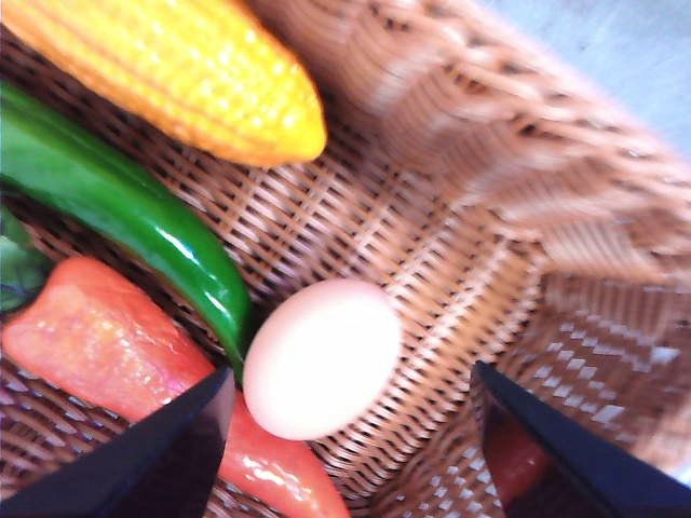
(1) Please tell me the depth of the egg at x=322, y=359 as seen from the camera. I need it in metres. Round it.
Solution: 0.15 m
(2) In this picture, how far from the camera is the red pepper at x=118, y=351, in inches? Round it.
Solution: 6 in
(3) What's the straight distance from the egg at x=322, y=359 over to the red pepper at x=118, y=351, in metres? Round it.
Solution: 0.07 m
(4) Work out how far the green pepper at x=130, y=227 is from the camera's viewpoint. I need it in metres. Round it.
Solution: 0.15 m
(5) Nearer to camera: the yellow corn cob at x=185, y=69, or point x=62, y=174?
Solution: the yellow corn cob at x=185, y=69
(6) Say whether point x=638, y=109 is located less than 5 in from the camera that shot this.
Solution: nope
